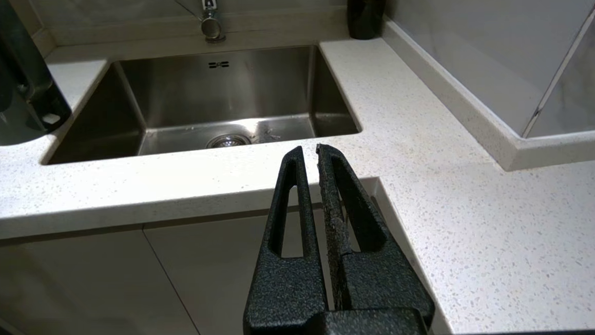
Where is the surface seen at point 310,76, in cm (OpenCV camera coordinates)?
(3.3, -23.7, 86.3)

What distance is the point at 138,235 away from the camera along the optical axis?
490mm

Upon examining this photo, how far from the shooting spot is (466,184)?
1.450 ft

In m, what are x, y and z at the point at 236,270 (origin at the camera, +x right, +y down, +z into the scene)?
(-0.109, 0.184, 0.590)

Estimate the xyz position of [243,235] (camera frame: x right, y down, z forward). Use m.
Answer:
(-0.086, 0.108, 0.522)

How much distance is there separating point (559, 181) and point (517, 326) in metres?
0.238

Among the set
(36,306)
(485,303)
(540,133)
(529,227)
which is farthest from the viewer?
(36,306)

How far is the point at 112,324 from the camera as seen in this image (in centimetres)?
66.5

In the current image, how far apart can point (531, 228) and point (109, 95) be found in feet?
2.664

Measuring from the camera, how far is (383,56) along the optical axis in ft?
2.412

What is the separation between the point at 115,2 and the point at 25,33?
0.410 metres

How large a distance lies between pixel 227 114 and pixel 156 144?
0.201 meters

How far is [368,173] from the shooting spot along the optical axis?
1.511 feet

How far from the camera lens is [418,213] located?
407 millimetres

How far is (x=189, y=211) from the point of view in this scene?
450 mm

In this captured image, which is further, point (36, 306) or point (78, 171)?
point (36, 306)

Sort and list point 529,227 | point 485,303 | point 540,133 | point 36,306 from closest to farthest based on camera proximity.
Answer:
point 485,303 < point 529,227 < point 540,133 < point 36,306

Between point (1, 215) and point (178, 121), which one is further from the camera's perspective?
point (178, 121)

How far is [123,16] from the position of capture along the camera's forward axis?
799mm

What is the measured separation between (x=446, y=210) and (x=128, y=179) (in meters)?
0.426

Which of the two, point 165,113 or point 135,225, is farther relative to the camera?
point 165,113

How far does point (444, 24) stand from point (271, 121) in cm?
49.4

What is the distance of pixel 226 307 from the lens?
2.234ft
